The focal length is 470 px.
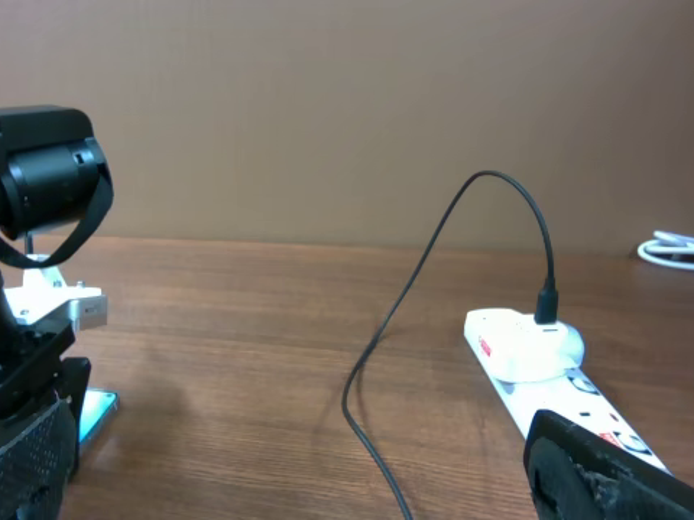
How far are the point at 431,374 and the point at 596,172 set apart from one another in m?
0.359

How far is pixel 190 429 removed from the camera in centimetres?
33.6

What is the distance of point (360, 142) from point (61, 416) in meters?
0.543

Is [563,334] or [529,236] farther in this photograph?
[529,236]

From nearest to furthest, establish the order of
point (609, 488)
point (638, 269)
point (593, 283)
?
point (609, 488) → point (593, 283) → point (638, 269)

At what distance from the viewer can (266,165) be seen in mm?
614

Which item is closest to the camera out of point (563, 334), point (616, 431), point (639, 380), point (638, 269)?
point (616, 431)

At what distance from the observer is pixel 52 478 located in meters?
0.082

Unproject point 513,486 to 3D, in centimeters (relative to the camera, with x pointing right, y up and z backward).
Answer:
(10.5, -14.4, -30.8)

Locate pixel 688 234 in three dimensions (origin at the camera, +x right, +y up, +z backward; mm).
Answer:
(420, 31, -620)

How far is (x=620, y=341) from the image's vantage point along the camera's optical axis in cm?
46.0

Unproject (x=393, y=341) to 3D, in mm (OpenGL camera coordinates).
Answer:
(42, -77, -447)

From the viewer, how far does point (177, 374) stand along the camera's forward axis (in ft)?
1.281

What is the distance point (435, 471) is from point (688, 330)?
321 millimetres

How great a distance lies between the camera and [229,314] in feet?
1.572

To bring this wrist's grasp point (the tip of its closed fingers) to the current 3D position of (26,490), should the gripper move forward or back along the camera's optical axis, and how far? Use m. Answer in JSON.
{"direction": "back", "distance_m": 0.020}

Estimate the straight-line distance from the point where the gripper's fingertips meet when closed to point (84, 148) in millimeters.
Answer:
241

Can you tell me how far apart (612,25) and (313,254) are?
0.418 m

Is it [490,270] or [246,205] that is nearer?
[490,270]

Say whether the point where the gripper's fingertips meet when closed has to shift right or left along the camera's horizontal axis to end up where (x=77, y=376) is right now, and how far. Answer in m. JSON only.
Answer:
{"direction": "left", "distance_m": 0.155}

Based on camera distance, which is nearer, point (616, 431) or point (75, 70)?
point (616, 431)

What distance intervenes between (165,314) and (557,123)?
49.4 centimetres

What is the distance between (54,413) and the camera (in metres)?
0.083

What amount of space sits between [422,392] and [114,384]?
10.04 inches

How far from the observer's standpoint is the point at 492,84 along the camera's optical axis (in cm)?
55.6

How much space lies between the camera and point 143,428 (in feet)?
1.098

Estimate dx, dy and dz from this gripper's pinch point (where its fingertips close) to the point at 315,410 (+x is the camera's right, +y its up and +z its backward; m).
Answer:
(-0.015, -0.082, -0.266)
